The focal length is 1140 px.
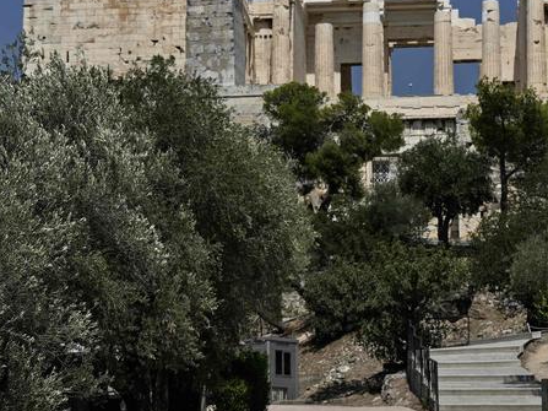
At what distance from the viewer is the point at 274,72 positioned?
228ft

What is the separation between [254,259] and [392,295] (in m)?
13.3

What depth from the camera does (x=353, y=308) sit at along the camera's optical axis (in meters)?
31.5

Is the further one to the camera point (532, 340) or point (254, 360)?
point (532, 340)

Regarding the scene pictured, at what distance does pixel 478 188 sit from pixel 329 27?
2887 cm

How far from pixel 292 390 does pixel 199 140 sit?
15.8 metres

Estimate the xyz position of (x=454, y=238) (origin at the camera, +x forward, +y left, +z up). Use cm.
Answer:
(4964, -793, -145)

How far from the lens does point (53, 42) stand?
213ft

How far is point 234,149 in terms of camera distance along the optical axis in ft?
59.0

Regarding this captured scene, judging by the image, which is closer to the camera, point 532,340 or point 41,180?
point 41,180

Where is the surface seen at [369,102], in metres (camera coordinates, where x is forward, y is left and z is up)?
(64.38, -5.42, 5.77)

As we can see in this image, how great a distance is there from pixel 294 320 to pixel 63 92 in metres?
30.4

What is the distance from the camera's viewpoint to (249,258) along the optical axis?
18038 millimetres

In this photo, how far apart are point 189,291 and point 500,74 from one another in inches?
2389

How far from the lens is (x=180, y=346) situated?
586 inches

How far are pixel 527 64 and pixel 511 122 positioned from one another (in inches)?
914

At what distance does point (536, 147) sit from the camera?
47065mm

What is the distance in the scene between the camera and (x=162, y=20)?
63.7m

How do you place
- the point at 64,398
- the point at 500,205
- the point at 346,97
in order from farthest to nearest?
the point at 346,97 → the point at 500,205 → the point at 64,398

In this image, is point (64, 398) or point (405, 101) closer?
point (64, 398)

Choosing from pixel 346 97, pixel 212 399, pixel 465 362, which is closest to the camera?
pixel 212 399

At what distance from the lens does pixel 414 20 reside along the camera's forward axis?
73.4 metres

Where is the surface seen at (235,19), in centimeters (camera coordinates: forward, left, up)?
(6287, 202, 1008)
